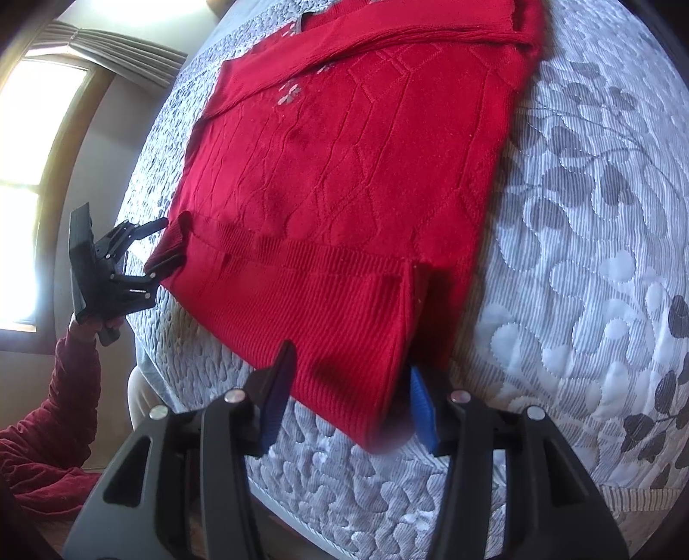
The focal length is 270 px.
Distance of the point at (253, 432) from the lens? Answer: ~6.7 cm
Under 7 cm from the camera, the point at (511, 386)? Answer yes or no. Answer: no
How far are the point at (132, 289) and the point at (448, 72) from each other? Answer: ~36.0 cm
